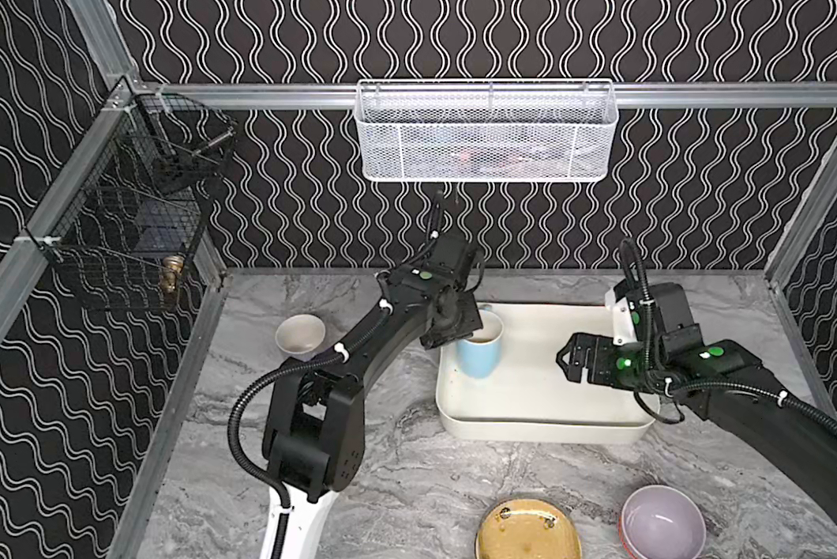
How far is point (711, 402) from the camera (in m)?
0.593
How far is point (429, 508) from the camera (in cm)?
91.2
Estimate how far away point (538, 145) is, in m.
0.966
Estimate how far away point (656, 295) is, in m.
0.654
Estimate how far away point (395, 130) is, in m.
0.867
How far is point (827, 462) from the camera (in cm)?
49.1
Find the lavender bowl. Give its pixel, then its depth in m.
(662, 526), 0.857 m
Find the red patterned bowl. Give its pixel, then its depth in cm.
(636, 558), 80.3 cm
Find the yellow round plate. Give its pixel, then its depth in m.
(529, 552), 0.847 m
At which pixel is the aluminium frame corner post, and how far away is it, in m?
(96, 13), 0.836 m
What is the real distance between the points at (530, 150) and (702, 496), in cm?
61.8
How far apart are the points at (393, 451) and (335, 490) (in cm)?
36.8
